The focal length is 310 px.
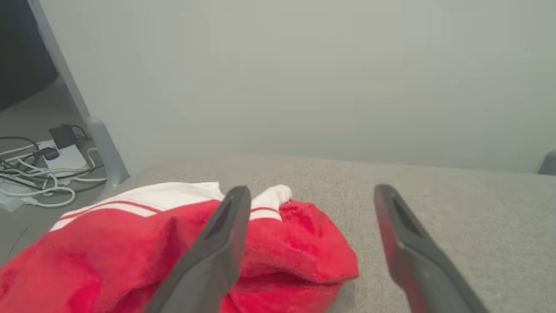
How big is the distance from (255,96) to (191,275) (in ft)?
1.76

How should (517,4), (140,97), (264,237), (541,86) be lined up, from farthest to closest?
(140,97), (541,86), (517,4), (264,237)

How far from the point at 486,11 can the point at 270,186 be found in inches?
16.18

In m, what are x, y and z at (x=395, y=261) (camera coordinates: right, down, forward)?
(0.031, 0.028, 0.078)

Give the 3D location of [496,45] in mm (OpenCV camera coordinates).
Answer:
(333, -172, 439)

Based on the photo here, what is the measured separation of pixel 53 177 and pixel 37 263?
0.96m

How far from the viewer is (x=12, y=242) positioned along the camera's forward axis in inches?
31.98

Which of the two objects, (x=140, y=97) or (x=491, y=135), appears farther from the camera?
(x=140, y=97)

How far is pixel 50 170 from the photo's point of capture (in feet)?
3.26

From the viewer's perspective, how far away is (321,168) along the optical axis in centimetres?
31.2

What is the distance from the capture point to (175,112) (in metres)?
0.65

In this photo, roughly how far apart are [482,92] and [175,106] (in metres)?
0.56

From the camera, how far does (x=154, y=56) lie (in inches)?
23.34

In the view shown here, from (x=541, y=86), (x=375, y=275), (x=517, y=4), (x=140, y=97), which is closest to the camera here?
(x=375, y=275)

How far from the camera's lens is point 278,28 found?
0.51 m

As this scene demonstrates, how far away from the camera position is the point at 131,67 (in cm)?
61.7

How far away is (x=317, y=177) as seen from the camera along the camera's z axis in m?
0.30

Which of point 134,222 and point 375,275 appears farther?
point 375,275

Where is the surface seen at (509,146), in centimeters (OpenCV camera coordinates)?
(42.5, -2.0, 51.8)

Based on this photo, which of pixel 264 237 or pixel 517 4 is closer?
pixel 264 237

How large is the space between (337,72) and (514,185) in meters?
0.34

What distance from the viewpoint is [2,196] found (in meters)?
0.93

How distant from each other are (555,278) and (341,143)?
0.44 meters
